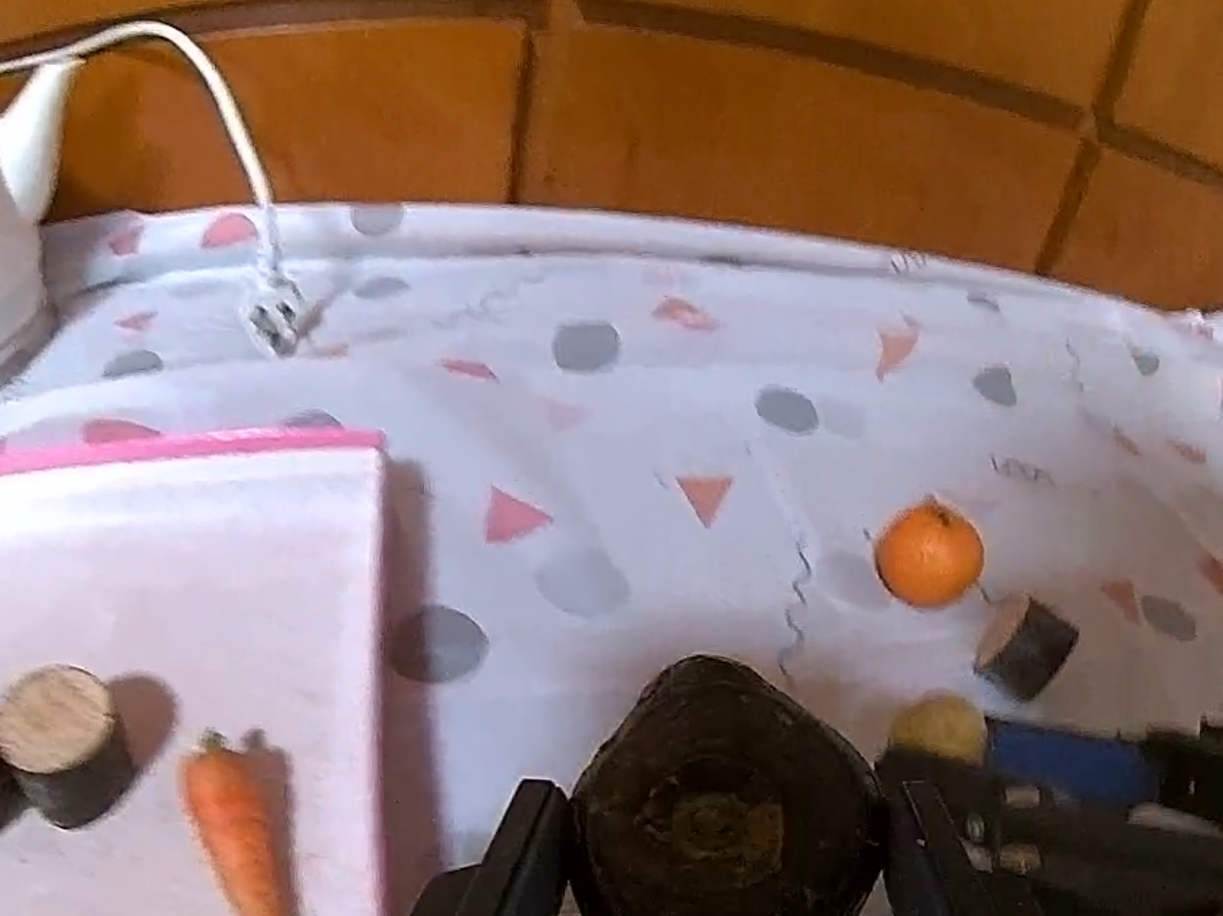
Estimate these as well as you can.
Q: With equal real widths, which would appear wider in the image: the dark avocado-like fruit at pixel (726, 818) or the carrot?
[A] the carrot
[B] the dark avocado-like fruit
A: [B]
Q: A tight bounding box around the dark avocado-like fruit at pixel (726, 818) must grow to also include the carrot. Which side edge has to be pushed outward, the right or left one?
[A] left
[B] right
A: [A]
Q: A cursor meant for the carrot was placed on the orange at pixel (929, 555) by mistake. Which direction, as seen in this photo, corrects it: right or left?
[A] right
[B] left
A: [B]
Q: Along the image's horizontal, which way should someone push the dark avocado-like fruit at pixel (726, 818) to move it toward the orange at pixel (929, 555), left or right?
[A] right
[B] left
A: [A]
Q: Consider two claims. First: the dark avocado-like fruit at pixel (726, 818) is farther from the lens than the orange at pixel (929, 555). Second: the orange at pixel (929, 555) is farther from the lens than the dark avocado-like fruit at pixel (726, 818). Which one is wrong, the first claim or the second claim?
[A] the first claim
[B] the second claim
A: [A]
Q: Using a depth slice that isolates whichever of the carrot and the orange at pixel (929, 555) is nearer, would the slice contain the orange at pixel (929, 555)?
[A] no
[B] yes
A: [A]
